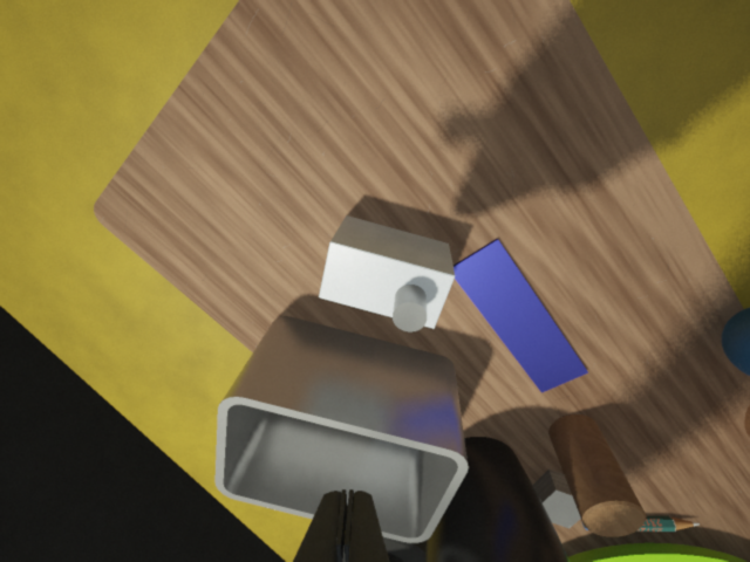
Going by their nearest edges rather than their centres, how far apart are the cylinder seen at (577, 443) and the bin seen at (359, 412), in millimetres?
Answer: 80
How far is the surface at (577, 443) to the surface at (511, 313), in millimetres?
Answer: 100
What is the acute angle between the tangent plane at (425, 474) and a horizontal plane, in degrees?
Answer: 90
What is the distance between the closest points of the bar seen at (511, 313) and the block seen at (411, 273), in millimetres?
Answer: 5
